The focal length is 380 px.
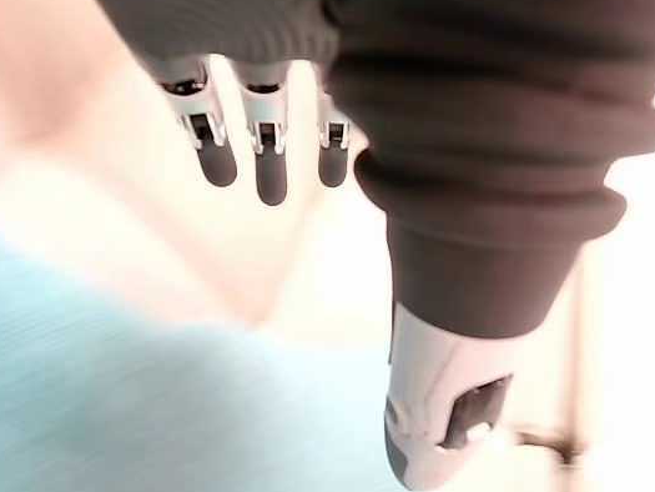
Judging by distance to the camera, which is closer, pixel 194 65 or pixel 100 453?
pixel 194 65

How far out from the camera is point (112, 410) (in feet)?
0.70

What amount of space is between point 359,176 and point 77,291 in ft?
0.59

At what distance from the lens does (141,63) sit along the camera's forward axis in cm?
9.5

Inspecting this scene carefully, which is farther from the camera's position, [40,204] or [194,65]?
[40,204]

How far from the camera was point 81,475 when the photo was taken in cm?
19.9

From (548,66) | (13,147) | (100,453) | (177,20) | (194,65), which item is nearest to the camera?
(548,66)

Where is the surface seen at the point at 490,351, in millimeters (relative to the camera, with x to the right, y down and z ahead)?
(29, 19, 66)

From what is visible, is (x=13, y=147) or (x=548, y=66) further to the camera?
(x=13, y=147)

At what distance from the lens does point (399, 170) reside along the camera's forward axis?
61mm

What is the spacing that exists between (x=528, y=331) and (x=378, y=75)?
0.05 m

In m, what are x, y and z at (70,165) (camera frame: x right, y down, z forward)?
(-0.119, -0.037, 0.181)

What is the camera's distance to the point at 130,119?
0.690 ft

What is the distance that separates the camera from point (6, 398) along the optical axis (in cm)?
16.4

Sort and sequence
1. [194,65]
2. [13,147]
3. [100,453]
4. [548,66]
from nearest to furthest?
[548,66] → [194,65] → [13,147] → [100,453]

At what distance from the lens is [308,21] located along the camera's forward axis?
0.06 m

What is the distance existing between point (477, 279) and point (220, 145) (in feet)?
0.39

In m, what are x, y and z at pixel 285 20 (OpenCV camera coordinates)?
(-0.007, -0.036, 0.065)

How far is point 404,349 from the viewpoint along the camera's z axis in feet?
0.25

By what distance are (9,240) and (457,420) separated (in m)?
0.18

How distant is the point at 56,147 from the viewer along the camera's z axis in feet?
0.58

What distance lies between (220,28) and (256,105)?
0.06 metres

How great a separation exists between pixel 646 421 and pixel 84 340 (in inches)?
27.35
